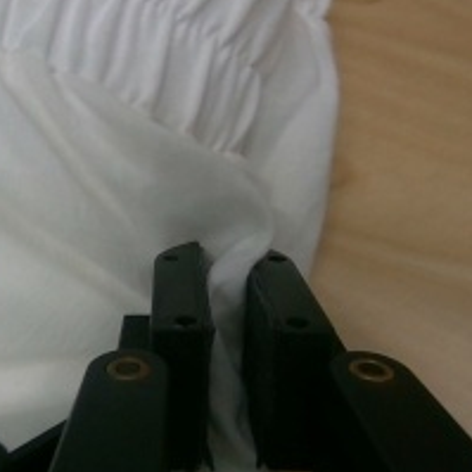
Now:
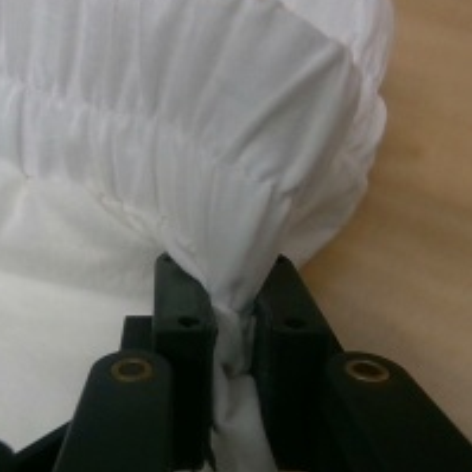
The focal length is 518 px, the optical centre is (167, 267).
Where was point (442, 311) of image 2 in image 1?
[405, 116]
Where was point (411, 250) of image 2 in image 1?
[377, 70]
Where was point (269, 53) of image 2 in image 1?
out of view
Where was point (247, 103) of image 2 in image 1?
out of view
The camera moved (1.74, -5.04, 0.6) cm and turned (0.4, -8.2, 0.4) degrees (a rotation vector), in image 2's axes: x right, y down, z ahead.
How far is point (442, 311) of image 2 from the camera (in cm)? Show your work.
In image 1: (405, 116)
Lens distortion: small
Without the rotation = (405, 116) rotated by (-0.4, 8.2, -0.4) degrees = (500, 106)
Disparity in y = 106 − 311 = -205 px
Pixels from centre = 106 − 267 = -161 px
Depth = (focal length × move down − pixels from centre × move ahead) / disparity = (518 × (-5.04) − (-161) × 0.6) / (-205) = (-2610.72 − (-96.6)) / (-205) = -2514.12 / (-205) = 12.3 cm
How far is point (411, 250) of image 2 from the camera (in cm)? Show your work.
In image 1: (377, 70)
Lens distortion: small
Without the rotation = (377, 70) rotated by (-0.4, 8.2, -0.4) degrees = (467, 58)
Disparity in y = 58 − 250 = -192 px
Pixels from centre = 58 − 267 = -209 px
Depth = (focal length × move down − pixels from centre × move ahead) / disparity = (518 × (-5.04) − (-209) × 0.6) / (-192) = (-2610.72 − (-125.4)) / (-192) = -2485.32 / (-192) = 12.9 cm
